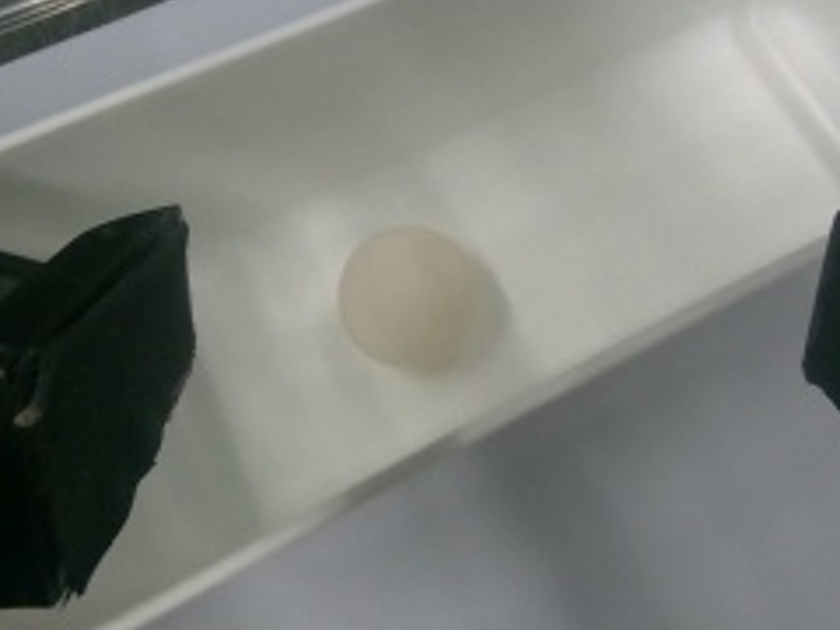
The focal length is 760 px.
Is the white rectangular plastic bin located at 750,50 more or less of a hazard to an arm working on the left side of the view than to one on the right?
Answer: Less
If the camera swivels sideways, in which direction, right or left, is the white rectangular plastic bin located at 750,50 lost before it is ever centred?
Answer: Left
